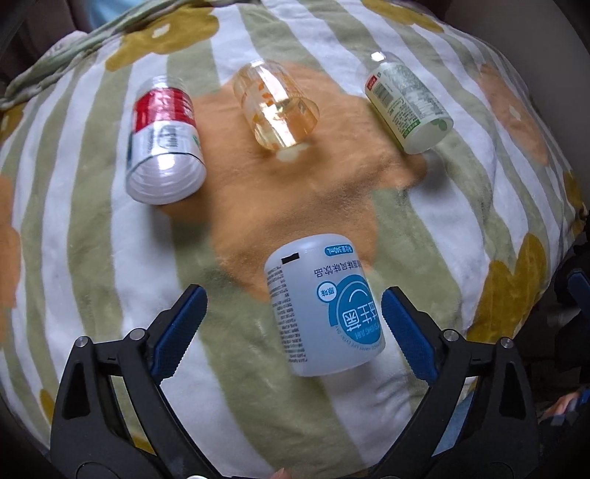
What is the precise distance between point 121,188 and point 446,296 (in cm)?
31.3

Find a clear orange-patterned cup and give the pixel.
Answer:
(277, 107)

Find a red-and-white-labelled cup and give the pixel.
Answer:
(164,143)

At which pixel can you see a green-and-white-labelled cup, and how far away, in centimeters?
(408, 102), 16.6 centimeters

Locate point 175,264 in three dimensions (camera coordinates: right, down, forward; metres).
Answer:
(-0.092, 0.029, 0.155)

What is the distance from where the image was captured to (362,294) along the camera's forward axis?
11.7 centimetres

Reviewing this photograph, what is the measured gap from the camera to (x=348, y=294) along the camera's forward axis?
113mm

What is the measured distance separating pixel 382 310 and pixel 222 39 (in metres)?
0.411

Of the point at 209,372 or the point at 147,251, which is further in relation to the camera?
the point at 147,251

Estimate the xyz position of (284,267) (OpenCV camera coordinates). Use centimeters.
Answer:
(-0.6, 2.2, 12.2)

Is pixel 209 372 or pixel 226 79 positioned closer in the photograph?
pixel 209 372

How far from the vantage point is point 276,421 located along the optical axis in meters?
0.122

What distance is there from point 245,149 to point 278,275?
0.416ft

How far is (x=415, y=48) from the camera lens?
0.288m

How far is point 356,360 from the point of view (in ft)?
0.321

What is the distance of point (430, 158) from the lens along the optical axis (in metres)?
0.205

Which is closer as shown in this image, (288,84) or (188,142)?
(188,142)

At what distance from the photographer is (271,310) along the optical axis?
6.20 inches

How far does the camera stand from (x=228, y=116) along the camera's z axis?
20.8cm

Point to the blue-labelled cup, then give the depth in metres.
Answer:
(324, 310), 0.108 metres

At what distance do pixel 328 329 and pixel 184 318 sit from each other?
0.068 m
